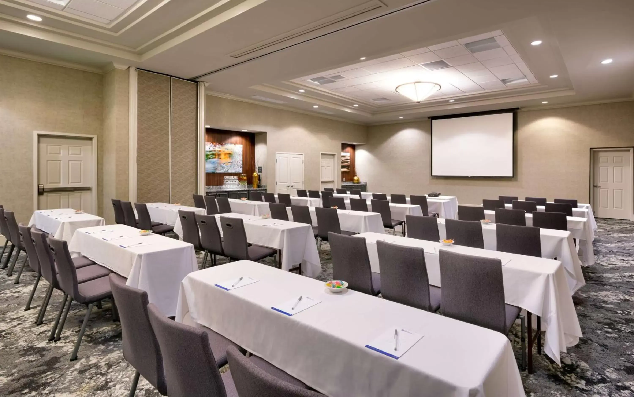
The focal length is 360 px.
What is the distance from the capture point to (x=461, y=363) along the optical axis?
132 centimetres

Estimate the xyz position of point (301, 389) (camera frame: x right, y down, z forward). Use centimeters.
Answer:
(-4, 49, 91)

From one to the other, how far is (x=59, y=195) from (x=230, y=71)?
446 cm

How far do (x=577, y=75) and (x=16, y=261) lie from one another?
1112 centimetres

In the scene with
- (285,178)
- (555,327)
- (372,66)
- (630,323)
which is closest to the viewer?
(555,327)

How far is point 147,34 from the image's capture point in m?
6.24

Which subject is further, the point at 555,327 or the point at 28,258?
the point at 28,258

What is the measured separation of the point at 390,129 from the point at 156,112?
955 cm

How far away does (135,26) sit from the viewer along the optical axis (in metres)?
5.93

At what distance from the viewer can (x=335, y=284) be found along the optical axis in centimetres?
208

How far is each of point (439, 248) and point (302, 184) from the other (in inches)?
370

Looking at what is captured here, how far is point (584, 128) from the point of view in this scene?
10703 millimetres

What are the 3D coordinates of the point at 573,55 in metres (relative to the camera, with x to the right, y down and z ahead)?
(4.72, -2.62, 6.55)

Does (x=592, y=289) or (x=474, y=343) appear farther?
(x=592, y=289)

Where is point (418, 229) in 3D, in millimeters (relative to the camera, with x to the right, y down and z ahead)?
(1269, 383, 4434)

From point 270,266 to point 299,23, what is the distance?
13.8ft

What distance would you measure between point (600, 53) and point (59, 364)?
8875 mm

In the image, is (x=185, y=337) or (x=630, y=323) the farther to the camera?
(x=630, y=323)

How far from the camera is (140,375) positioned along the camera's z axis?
2283 millimetres

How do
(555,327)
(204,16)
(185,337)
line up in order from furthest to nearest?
(204,16), (555,327), (185,337)

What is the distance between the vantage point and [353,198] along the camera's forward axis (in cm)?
751

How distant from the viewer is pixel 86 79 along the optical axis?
7.62m

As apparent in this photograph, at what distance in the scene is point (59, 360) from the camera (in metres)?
2.70
